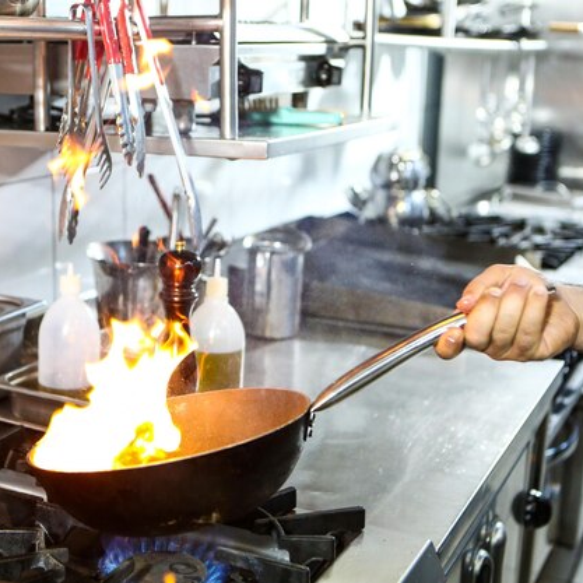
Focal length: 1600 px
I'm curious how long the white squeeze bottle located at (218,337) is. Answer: The longest measurement of the white squeeze bottle located at (218,337) is around 0.17 m.
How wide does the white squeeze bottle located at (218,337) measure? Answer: The width of the white squeeze bottle located at (218,337) is 0.07 m.
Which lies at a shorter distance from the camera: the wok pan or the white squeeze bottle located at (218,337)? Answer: Between the white squeeze bottle located at (218,337) and the wok pan, the nearer to the camera turns out to be the wok pan.
